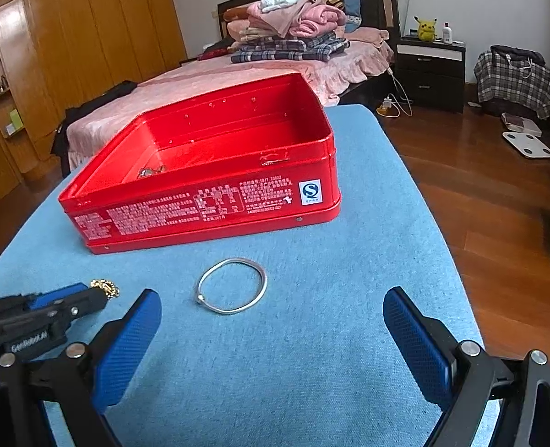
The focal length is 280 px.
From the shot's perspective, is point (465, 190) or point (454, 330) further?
point (465, 190)

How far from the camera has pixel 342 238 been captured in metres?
0.200

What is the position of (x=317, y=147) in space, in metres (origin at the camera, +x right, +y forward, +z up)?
(0.027, 0.174, 0.049)

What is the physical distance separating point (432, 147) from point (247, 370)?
1462mm

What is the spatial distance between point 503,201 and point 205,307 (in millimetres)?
1201

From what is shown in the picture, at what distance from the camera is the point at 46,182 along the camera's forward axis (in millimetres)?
2131

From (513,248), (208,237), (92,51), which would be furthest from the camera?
(92,51)

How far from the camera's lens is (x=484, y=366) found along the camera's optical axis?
0.053m

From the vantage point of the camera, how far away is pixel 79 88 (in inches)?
90.51

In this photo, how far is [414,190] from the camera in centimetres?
22.4

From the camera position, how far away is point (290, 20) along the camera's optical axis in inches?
41.62

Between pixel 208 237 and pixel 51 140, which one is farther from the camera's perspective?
pixel 51 140

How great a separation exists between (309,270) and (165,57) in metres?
3.861

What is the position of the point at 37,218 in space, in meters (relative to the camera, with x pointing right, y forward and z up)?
(-0.389, 0.341, 0.002)

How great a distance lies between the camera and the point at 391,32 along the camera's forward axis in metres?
1.674

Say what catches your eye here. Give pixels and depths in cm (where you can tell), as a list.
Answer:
- gold chain (106,288)
- tin (204,205): 20.2 cm
- bangle (232,286)

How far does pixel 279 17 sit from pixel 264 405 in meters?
1.433

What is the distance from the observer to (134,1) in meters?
2.317
